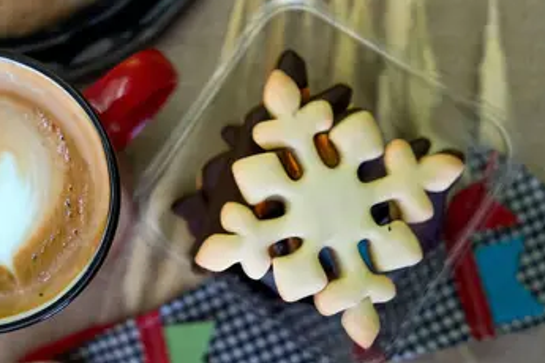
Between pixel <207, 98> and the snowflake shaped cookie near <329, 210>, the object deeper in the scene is pixel <207, 98>.
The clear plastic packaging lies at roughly 0.473 m from the camera.
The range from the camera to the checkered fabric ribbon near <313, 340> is 0.466 m.
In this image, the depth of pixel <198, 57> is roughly 0.478 m.
